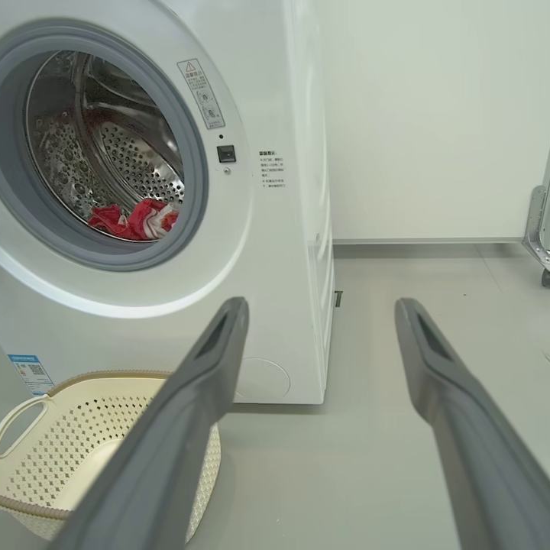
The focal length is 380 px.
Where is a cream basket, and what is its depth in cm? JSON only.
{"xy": [46, 451], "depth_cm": 52.8}
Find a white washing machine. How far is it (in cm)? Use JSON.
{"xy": [276, 228], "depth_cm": 47.3}
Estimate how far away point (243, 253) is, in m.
0.493
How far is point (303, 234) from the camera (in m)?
0.474
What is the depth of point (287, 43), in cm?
37.2
